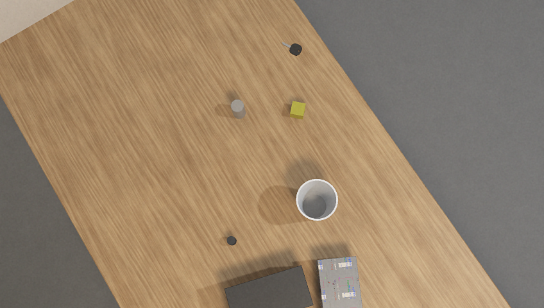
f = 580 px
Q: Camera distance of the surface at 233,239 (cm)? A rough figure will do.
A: 109 centimeters
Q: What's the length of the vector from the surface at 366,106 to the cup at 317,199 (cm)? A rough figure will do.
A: 21 centimeters
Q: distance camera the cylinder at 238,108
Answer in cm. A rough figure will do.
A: 111 centimeters
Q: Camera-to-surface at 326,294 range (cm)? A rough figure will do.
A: 102 centimeters
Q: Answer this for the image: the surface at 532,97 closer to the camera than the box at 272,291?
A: No
